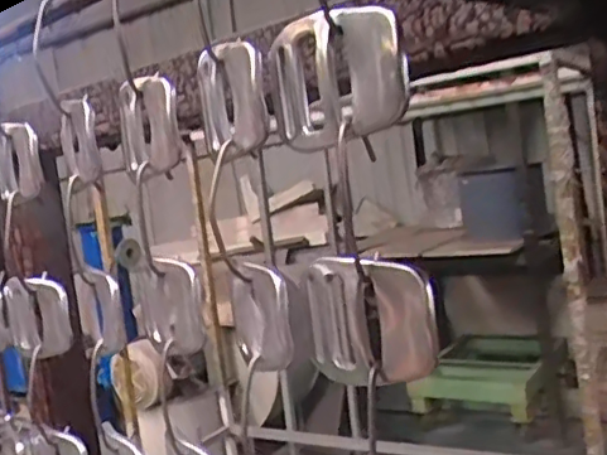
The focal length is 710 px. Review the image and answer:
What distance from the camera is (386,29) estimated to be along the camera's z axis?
145mm

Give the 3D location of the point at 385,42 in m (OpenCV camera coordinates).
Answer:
(0.017, -0.038, 0.146)

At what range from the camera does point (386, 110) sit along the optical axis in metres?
0.148

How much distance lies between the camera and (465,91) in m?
2.028

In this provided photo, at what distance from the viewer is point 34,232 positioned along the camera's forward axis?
1.401ft

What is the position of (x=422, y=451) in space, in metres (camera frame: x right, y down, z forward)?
(0.453, 0.857, 2.708)

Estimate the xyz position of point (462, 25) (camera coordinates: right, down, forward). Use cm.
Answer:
(4.9, -6.3, 21.9)

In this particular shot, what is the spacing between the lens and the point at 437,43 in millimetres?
225

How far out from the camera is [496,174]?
9.466 ft

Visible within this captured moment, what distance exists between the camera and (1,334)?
26.8 cm

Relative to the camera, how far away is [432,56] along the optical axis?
0.744 ft

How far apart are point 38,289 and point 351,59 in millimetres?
154

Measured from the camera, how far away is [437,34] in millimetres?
225

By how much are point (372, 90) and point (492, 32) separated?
8.1 centimetres

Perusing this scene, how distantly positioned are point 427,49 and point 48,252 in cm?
29.0

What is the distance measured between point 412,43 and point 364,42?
87 millimetres

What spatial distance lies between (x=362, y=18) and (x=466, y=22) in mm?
81
